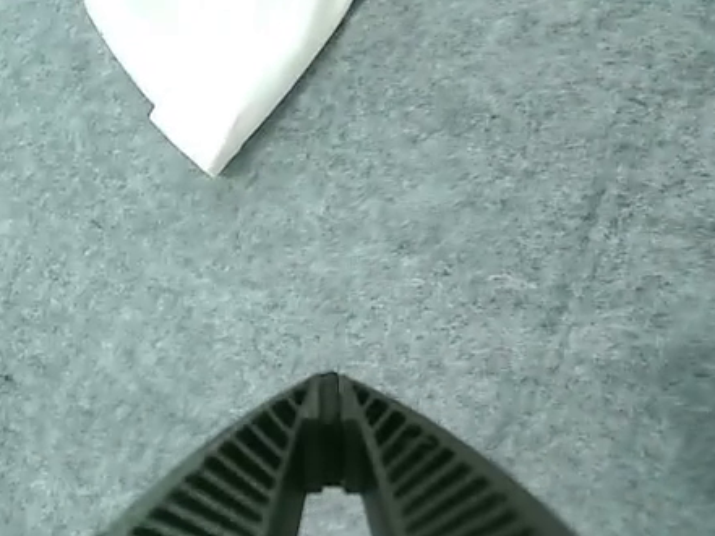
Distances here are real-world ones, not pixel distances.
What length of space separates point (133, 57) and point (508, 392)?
0.23m

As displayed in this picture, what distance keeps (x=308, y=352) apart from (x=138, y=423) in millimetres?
80

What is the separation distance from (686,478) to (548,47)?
17.1 cm

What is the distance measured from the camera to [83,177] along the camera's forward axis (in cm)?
36.3

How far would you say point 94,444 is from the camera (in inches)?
12.26

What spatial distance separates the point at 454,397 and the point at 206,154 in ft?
0.48

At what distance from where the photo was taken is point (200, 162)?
0.32 metres

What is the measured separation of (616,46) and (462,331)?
0.13 meters

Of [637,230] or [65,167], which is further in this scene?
[65,167]

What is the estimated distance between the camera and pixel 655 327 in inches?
9.63

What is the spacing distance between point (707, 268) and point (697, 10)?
0.10m

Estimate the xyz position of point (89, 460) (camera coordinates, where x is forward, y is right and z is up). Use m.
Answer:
(0.310, -0.111, -0.080)

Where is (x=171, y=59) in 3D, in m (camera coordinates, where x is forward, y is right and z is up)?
(0.333, -0.084, 0.094)

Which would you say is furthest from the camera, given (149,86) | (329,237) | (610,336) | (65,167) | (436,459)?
(65,167)

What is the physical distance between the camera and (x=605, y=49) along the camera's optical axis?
28.4 centimetres

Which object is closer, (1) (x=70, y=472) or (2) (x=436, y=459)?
(2) (x=436, y=459)

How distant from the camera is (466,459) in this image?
0.338ft

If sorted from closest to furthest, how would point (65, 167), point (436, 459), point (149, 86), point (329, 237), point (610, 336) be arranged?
point (436, 459) → point (610, 336) → point (329, 237) → point (149, 86) → point (65, 167)

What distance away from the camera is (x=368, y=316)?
285 millimetres

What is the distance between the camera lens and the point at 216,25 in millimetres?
323

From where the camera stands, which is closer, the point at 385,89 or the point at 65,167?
the point at 385,89

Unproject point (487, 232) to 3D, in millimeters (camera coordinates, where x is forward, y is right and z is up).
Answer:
(278, 50, 14)

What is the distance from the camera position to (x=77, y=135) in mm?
374
